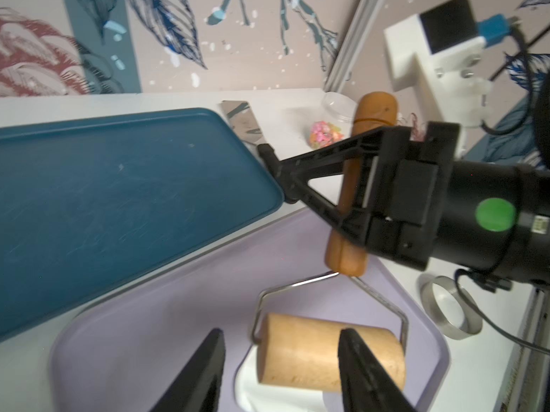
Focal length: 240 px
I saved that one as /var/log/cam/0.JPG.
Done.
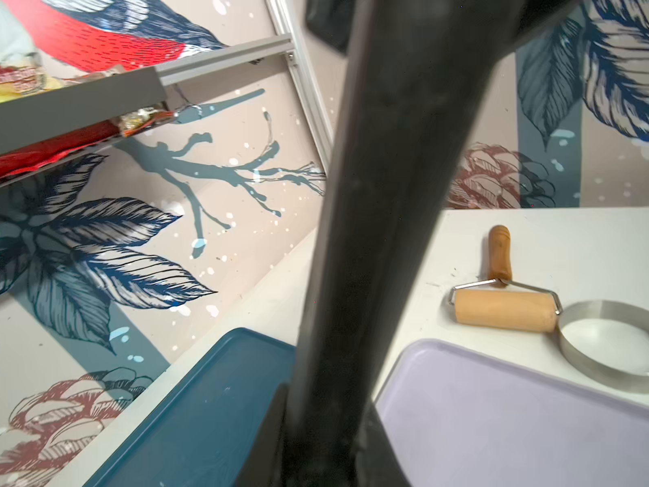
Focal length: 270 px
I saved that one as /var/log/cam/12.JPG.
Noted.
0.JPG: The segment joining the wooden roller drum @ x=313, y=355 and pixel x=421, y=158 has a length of 11.9 centimeters.
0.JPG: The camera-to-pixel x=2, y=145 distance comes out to 31.7 centimeters.
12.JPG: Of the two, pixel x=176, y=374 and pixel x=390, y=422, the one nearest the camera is pixel x=390, y=422.
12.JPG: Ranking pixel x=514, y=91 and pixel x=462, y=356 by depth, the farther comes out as pixel x=514, y=91.
